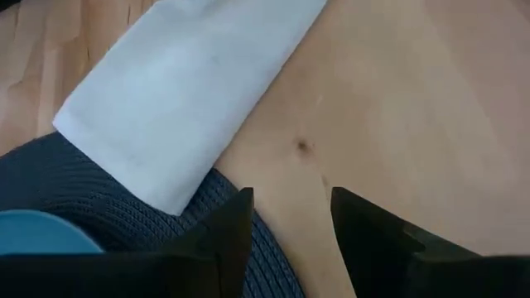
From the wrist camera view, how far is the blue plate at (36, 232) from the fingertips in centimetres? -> About 18.5 cm.
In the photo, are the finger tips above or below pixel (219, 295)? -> Above.
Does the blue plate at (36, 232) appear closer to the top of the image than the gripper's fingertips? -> No.
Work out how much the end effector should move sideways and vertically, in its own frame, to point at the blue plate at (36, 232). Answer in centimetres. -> Left 16.7 cm / down 5.9 cm.
